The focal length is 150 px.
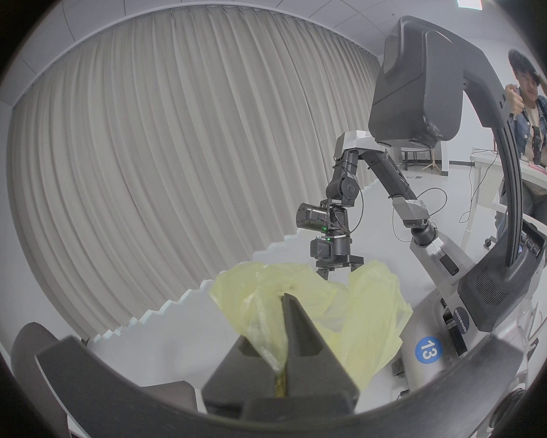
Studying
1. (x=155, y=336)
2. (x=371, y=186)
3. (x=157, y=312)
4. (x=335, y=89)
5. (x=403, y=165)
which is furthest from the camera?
(x=403, y=165)

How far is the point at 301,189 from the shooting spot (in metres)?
1.57

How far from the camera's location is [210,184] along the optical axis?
116.3cm

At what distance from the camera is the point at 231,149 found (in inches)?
45.90

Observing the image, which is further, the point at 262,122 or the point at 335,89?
the point at 335,89

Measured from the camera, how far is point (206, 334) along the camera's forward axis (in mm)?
822

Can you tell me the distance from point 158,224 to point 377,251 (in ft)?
5.69

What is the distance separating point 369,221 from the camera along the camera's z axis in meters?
1.44

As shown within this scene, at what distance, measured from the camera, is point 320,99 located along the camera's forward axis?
1.40 m

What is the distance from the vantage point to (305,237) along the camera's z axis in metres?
1.59

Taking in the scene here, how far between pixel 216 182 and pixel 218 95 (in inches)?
29.47

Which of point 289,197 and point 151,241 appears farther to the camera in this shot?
point 289,197

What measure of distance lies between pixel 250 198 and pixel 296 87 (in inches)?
50.61

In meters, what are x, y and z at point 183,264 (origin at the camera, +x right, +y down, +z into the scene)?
(-0.776, 0.391, 1.175)

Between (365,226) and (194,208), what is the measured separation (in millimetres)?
1587

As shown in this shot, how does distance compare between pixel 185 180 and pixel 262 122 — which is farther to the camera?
pixel 262 122

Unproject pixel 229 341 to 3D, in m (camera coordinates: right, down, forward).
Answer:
(-0.269, 0.748, 0.757)

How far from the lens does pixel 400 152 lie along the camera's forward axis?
2.64 metres

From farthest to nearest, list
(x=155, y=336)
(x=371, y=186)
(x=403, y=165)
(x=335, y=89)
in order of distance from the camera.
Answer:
(x=403, y=165), (x=371, y=186), (x=335, y=89), (x=155, y=336)

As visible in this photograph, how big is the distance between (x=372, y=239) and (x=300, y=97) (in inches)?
62.54

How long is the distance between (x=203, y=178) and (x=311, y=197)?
113.1 centimetres

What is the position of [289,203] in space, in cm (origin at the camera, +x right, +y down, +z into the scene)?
(16.4, -15.7, 158.4)

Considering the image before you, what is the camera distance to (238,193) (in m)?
1.30
